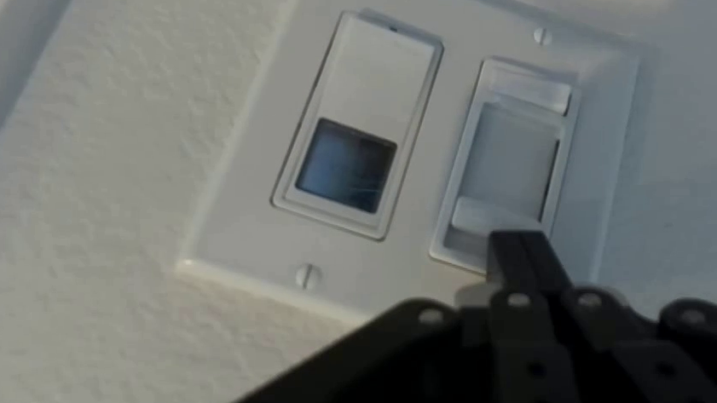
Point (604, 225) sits 7.3in from the camera.
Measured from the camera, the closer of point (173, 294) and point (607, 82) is point (173, 294).
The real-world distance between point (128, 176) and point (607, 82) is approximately 5.9in.
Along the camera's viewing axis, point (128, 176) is 7.0in out.
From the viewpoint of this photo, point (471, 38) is 7.8in away.
